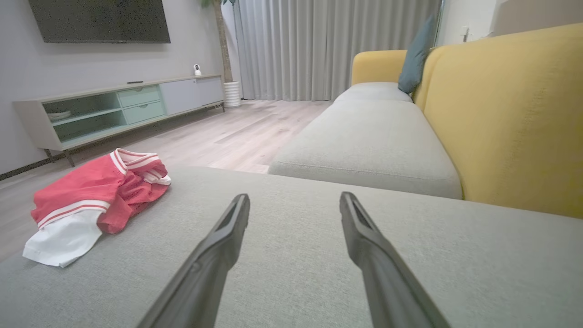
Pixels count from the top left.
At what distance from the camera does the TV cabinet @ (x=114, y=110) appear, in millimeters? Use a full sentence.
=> The TV cabinet @ (x=114, y=110) has a depth from the camera of 1913 millimeters.
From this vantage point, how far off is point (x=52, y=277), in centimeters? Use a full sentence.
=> From where the picture was taken, point (x=52, y=277) is about 30 centimeters away.
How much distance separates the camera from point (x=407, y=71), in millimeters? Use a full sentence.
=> In this image, the depth of point (x=407, y=71) is roughly 1625 millimeters.
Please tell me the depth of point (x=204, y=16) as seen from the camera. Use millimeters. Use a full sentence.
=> Relative to the camera, point (x=204, y=16) sits at a depth of 3065 millimeters.
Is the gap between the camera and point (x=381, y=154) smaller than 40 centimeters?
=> no
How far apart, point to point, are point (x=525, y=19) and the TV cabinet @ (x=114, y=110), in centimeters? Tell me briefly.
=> Straight-line distance, point (x=525, y=19) to the TV cabinet @ (x=114, y=110): 279 centimeters.
